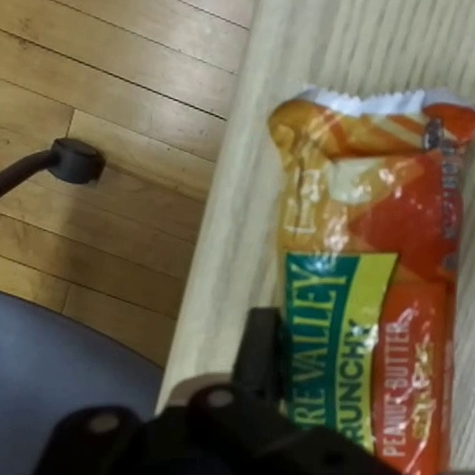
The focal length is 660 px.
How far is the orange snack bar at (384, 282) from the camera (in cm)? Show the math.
Real size ≈ 4.1 cm
Opposite edges: (281, 272), (456, 289)
Size in pixels = √((456 − 281)² + (289 − 272)²) = 176 px
Depth = focal length × real size / size in pixels = 660 × 4.1 / 176 = 15.4 cm
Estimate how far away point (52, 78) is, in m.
0.846
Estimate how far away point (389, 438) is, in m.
0.159
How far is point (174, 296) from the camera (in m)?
0.937
